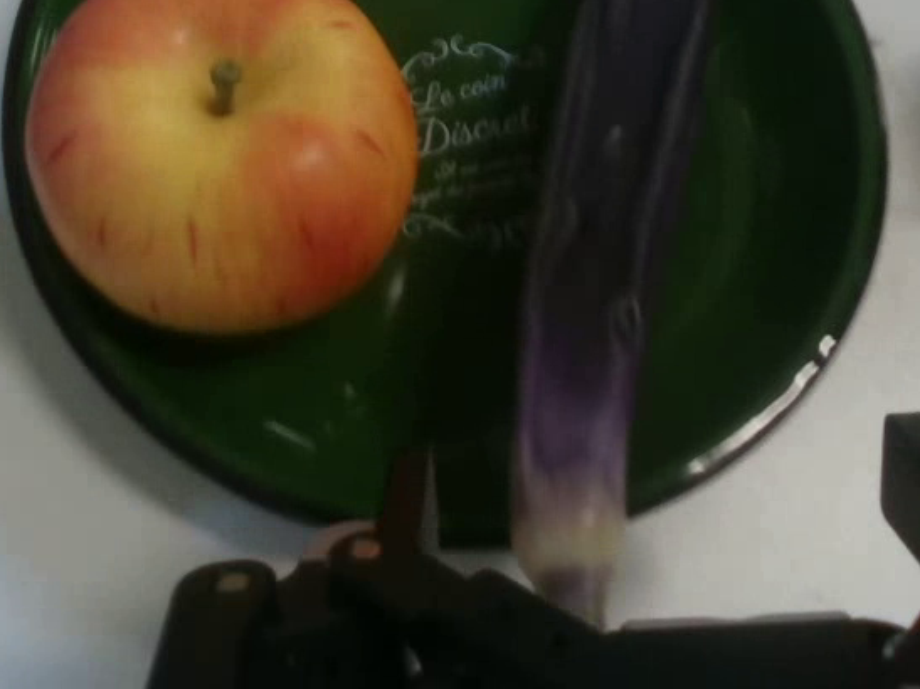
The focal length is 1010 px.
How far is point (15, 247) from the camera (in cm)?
26.1
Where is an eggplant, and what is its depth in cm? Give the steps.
Pixel: (629, 99)
Edges: (532, 248), (659, 272)
Span in pixels = sqrt((659 - 532)**2 + (272 - 248)**2) = 129 px
Actual span ~ 3.0 cm
Depth = focal length * actual span / span in pixels = 1010 * 3.0 / 129 = 23.5 cm
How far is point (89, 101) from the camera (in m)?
0.20
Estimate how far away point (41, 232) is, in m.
0.23
